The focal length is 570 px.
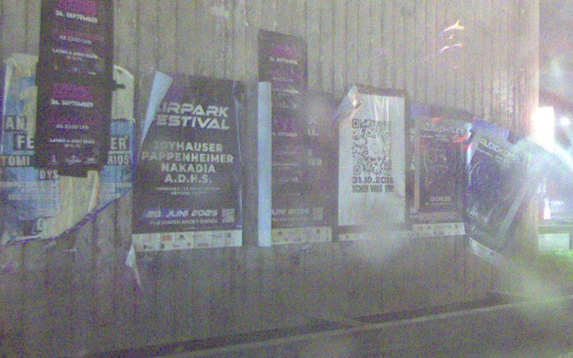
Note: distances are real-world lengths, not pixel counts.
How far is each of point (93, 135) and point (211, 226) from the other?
0.75 m

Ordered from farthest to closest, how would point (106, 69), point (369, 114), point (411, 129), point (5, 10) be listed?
point (411, 129) > point (369, 114) > point (106, 69) > point (5, 10)

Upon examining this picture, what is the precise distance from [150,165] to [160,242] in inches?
14.2

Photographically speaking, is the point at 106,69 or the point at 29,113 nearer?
the point at 29,113

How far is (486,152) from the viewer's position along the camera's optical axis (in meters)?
3.96

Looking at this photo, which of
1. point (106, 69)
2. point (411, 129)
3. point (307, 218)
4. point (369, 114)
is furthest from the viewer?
point (411, 129)

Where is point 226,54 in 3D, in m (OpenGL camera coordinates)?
(-0.31, 0.62, -2.95)

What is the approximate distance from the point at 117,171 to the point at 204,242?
57cm

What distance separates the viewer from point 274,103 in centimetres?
315

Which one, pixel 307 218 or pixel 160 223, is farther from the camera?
pixel 307 218

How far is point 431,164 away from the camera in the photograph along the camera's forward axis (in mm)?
3861

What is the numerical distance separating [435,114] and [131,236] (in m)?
2.19

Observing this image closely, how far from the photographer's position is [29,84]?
237 cm

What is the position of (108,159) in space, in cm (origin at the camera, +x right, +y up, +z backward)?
(-82, 9, -259)

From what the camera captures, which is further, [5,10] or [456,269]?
[456,269]

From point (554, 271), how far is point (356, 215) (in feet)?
21.5

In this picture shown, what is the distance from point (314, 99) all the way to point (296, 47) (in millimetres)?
302

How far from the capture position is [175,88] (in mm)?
2773

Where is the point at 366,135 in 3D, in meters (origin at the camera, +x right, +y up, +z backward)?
(0.48, 0.25, -3.51)

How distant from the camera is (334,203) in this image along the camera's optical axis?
3380mm

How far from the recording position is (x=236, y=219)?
9.80 ft

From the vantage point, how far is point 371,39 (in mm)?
3552

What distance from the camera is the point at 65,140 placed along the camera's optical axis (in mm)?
2481
